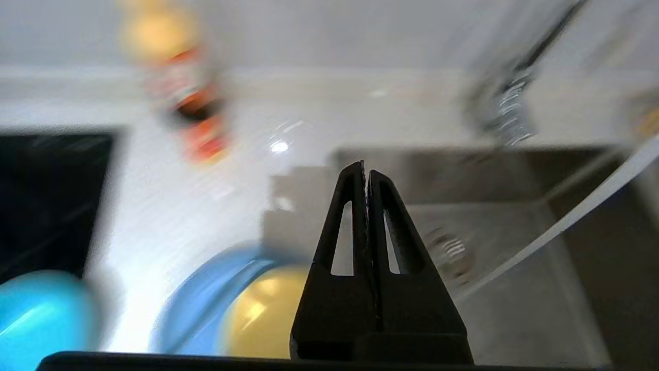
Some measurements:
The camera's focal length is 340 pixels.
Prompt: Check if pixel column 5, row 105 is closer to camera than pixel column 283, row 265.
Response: No.

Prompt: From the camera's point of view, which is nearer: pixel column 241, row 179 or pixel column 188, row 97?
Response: Pixel column 188, row 97.

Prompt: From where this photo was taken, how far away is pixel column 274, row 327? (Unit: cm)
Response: 36.6cm.

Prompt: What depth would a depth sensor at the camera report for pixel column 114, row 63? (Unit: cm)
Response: 47.4cm.

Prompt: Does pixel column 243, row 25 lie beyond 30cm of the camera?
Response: Yes.

